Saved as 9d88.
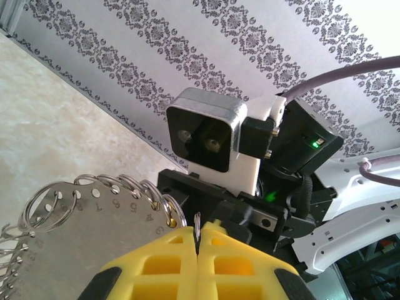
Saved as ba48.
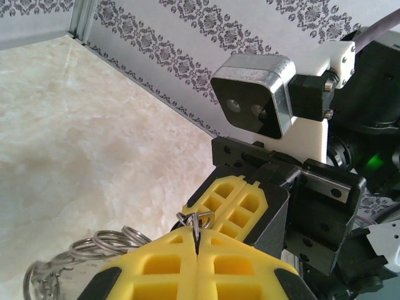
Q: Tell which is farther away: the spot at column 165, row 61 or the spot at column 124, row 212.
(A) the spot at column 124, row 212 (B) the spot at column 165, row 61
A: B
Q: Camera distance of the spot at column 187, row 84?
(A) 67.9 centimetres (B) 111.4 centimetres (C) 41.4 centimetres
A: A
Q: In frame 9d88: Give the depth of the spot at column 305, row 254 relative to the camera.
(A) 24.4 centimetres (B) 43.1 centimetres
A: B
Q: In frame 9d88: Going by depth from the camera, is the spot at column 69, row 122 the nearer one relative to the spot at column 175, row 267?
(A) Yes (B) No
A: B
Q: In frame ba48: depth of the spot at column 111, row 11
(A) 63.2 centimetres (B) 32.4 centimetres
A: A
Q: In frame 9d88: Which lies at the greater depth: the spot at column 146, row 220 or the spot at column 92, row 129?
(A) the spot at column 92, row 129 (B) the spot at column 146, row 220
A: A
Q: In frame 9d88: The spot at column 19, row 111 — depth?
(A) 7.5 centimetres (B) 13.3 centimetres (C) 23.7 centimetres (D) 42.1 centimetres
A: D
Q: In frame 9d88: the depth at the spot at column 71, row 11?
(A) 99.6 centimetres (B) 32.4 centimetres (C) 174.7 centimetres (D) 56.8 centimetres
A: D
